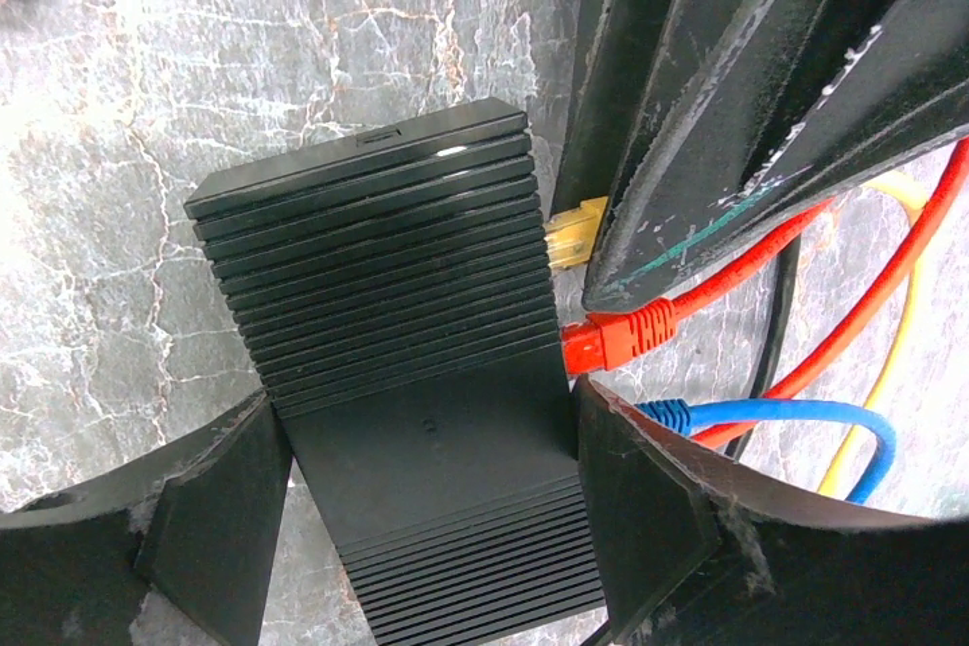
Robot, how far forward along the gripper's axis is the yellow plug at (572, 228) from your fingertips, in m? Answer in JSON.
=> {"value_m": 0.022}
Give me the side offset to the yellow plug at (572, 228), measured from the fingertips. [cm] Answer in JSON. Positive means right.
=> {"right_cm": 3.2}
